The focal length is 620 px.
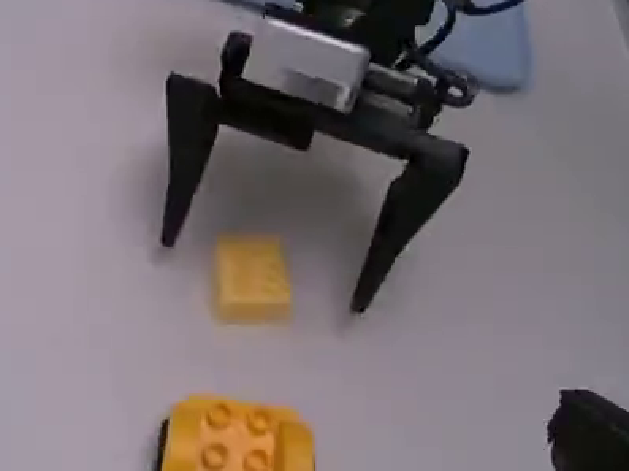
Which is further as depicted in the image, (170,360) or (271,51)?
(170,360)

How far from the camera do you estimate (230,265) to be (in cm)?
29.7

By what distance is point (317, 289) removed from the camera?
0.326 meters

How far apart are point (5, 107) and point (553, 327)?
337mm

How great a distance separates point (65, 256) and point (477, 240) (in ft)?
0.782

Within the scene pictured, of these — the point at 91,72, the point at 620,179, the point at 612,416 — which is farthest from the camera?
the point at 620,179

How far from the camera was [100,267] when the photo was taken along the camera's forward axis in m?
0.294

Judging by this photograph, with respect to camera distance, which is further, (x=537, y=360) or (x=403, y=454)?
(x=537, y=360)

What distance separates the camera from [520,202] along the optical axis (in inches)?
16.67

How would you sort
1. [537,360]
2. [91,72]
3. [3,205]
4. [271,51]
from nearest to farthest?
[271,51] → [3,205] → [537,360] → [91,72]

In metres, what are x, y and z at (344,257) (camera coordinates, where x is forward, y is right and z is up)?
(0.346, 0.016, -0.012)

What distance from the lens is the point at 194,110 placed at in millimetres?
270

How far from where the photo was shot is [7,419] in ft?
0.782

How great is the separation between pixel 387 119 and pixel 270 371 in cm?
12.6

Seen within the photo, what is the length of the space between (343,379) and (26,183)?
0.626 feet

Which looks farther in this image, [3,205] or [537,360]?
[537,360]

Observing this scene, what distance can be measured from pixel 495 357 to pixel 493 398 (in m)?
0.025

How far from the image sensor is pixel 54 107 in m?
0.353

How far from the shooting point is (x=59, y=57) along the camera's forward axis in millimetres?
381

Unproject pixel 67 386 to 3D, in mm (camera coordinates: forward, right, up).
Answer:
(254, -104, -63)

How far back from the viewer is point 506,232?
1.312ft

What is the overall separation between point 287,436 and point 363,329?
3.65 inches

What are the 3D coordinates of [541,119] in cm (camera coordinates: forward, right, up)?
(49.6, 17.5, 9.1)
